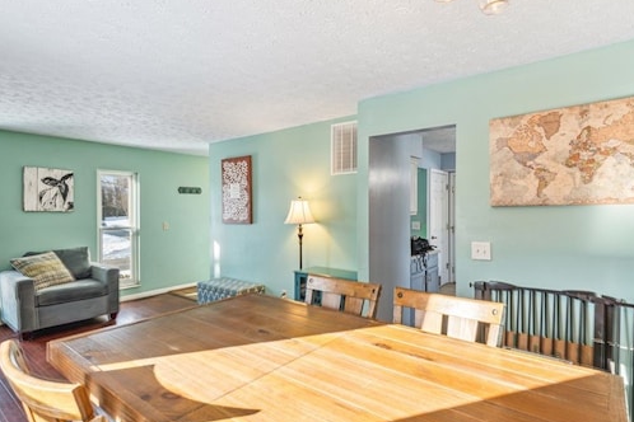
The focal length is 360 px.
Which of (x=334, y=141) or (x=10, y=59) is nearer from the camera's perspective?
(x=10, y=59)

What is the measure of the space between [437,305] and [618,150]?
1.45 meters

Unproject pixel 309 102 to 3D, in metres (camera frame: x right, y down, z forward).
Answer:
(-0.06, -1.02, 3.30)

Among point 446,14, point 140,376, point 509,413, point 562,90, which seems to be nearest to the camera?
point 509,413

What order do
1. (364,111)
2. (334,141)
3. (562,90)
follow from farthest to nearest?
1. (334,141)
2. (364,111)
3. (562,90)

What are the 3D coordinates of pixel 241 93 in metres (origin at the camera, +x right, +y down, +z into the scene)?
(-0.64, -1.00, 3.02)

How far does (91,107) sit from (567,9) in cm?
376

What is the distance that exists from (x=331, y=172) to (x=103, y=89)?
2.25 meters

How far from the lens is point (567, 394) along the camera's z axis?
3.40 ft

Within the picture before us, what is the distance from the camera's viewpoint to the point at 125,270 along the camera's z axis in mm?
5718

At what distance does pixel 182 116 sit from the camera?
3761 millimetres

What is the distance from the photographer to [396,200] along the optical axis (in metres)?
3.85

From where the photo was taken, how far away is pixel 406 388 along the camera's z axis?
43.0 inches

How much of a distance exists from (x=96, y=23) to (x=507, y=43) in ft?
7.48

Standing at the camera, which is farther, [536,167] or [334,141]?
[334,141]

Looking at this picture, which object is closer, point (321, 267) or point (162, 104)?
point (162, 104)

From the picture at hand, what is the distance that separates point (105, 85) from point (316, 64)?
1.70 m

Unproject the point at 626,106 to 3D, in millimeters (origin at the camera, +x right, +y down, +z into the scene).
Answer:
(1758, -596, 1967)

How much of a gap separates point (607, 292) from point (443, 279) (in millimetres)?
4025

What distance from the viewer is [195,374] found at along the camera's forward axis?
3.95 feet

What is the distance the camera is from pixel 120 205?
5647mm

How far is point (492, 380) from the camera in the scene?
44.6 inches

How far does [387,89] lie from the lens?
2.92 meters
